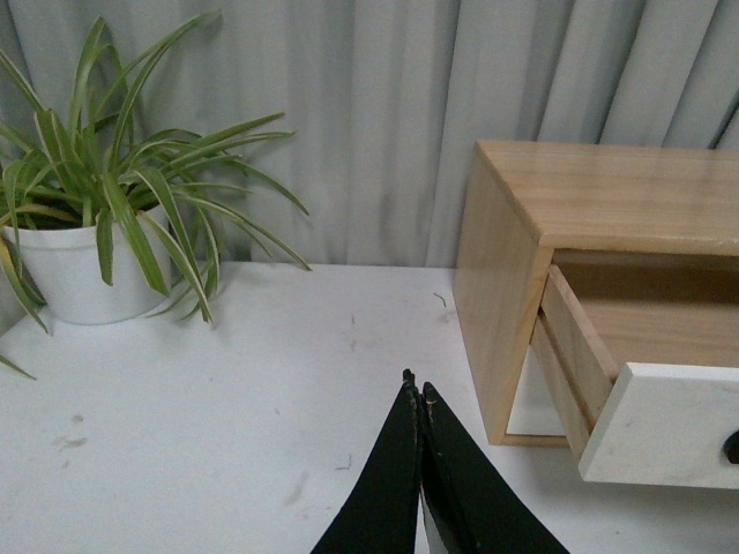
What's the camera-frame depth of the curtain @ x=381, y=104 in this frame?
54.5 cm
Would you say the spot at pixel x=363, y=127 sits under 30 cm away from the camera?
no
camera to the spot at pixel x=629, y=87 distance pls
51.6 cm
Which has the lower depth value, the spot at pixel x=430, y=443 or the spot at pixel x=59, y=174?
the spot at pixel x=430, y=443
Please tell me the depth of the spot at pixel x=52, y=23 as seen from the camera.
50.3 cm
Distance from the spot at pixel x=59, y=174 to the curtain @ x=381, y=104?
36.3 cm
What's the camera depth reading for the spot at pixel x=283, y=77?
53.5 cm
